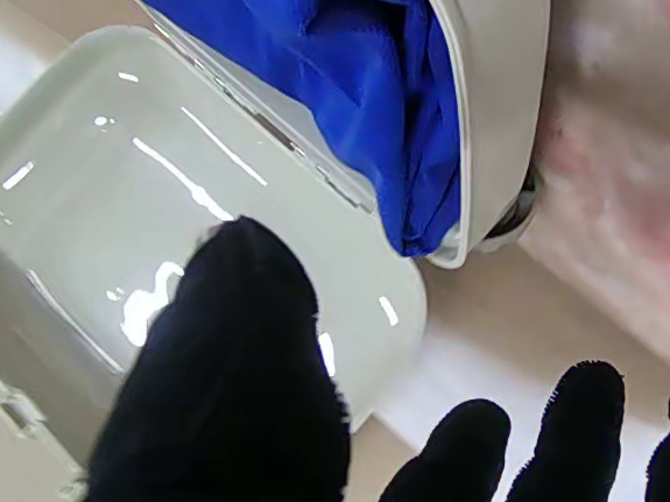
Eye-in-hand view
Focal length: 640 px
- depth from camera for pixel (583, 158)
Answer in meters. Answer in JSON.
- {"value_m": 0.281}
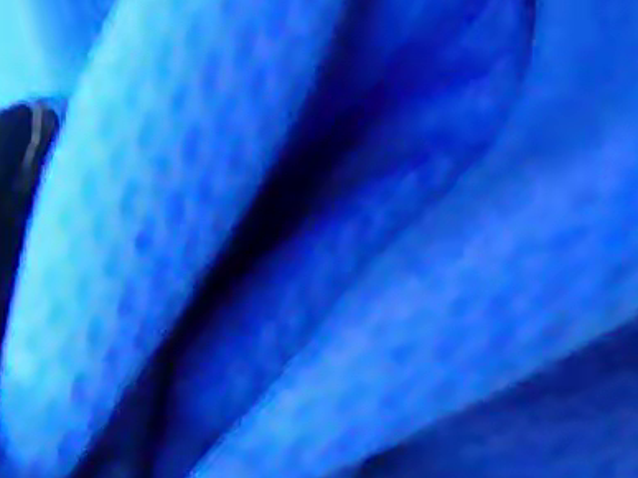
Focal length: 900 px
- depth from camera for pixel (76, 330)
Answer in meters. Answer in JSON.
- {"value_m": 0.062}
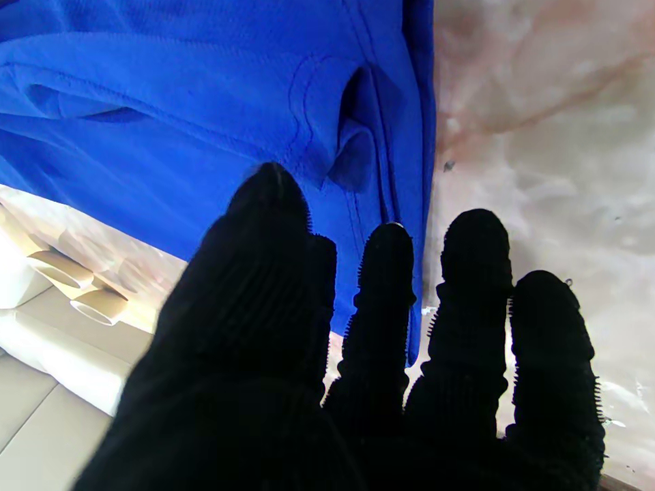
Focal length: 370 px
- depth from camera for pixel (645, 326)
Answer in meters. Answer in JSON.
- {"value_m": 0.144}
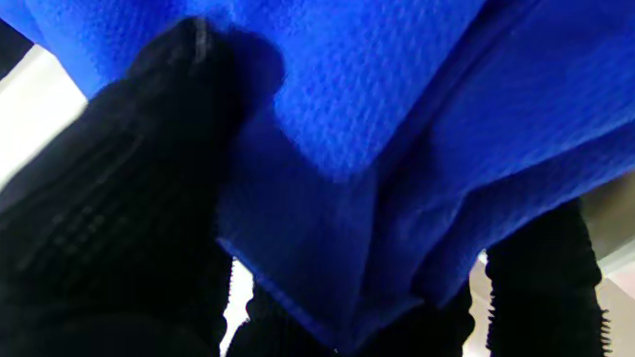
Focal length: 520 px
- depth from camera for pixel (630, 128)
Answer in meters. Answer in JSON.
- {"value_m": 0.097}
